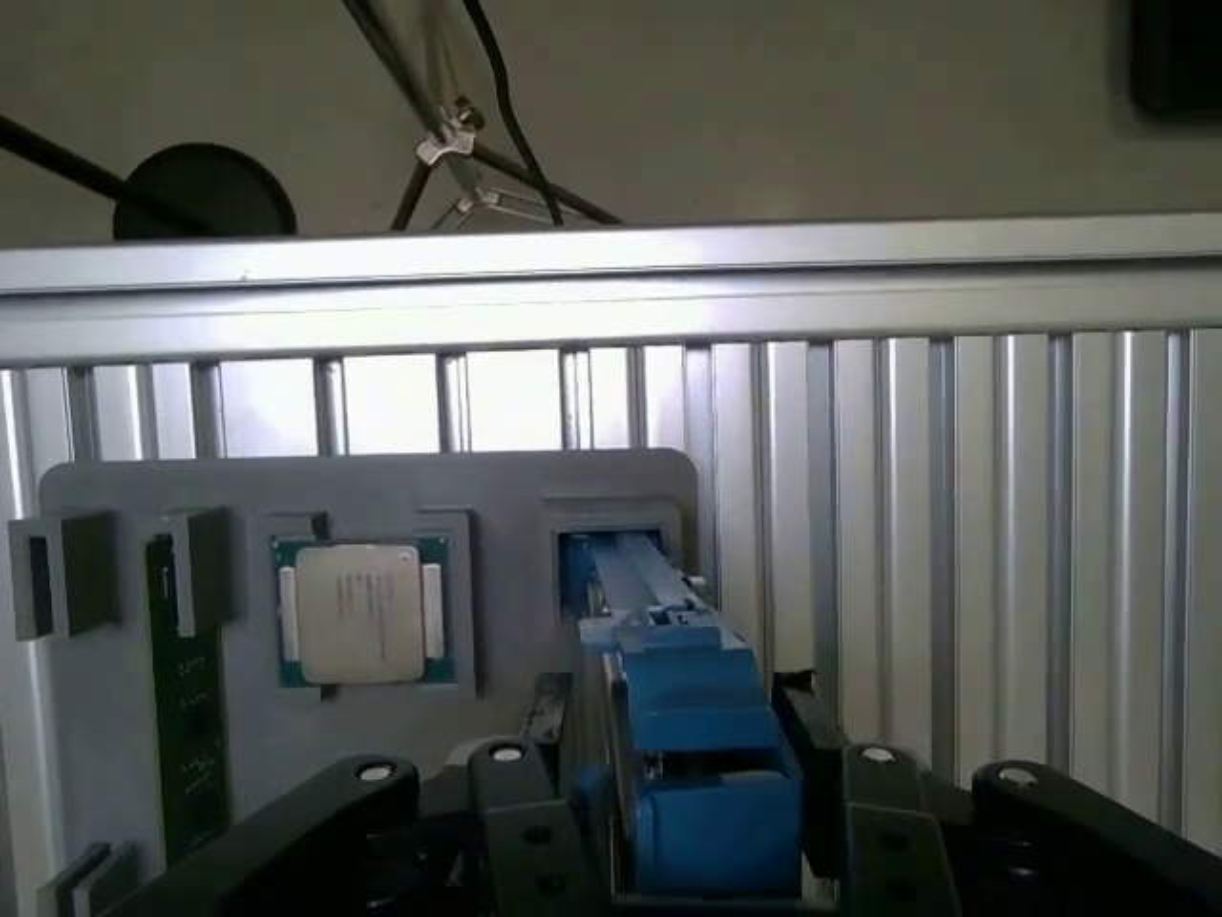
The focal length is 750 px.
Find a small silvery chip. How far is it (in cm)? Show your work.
Location: (358, 591)
Opposite edges: (360, 545), (360, 682)
Size in the image = 682 - 545 = 137 px
Real size ≈ 4.2 cm
Distance from the camera = focal length × real size / size in the image = 750 × 4.2 / 137 = 23.0 cm
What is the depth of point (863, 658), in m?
0.250
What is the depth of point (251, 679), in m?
0.238
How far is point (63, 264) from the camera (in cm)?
23.4
